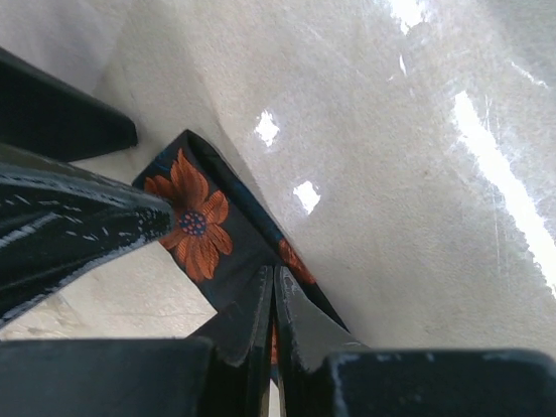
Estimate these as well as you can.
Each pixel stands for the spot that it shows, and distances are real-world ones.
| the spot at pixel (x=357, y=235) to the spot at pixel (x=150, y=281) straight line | 0.097 meters. |
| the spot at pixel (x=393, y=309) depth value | 0.150 meters. |
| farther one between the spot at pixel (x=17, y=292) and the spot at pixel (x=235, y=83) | The spot at pixel (x=235, y=83). |
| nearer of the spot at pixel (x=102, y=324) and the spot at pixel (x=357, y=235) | The spot at pixel (x=357, y=235). |
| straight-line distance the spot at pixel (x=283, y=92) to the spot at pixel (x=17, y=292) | 0.104 meters. |
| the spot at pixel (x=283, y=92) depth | 0.143 meters. |
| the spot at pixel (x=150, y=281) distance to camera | 0.180 meters. |
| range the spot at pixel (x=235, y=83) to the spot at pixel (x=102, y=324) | 0.136 meters. |
